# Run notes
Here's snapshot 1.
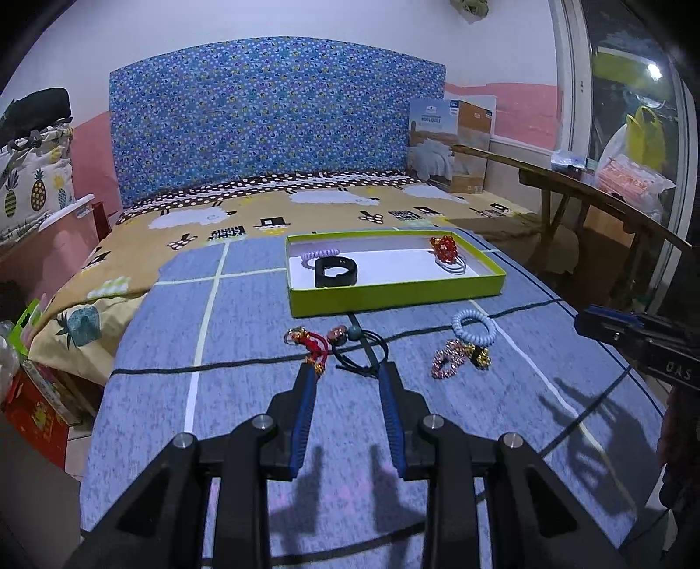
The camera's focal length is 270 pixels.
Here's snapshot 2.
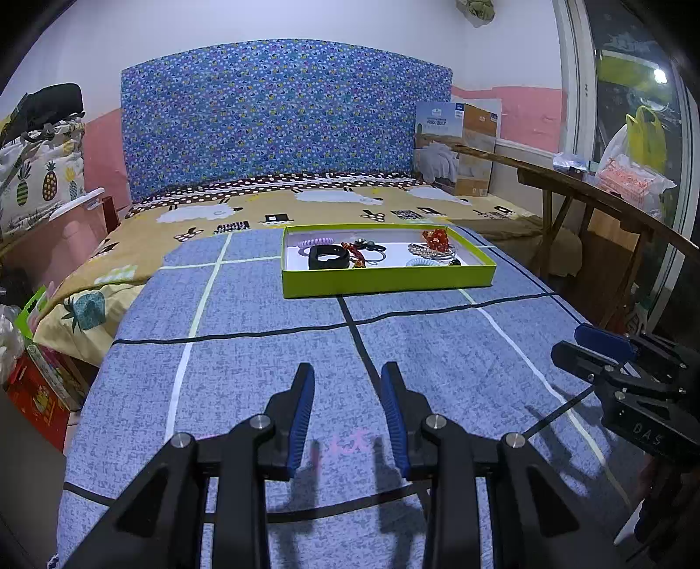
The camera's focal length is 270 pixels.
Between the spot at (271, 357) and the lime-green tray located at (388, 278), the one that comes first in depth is the spot at (271, 357).
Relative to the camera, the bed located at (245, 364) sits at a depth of 0.205 metres.
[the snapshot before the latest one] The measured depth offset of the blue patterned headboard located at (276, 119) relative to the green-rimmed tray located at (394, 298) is 0.818 metres.
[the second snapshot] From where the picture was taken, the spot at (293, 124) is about 1.168 metres away.
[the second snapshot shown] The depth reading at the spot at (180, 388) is 0.174 metres.
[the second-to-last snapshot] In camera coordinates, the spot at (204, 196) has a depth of 1.018 metres.
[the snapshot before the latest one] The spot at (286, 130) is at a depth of 1.158 metres.
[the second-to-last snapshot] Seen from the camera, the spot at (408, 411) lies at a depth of 0.083 metres.
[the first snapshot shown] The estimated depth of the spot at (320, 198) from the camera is 0.977 metres.
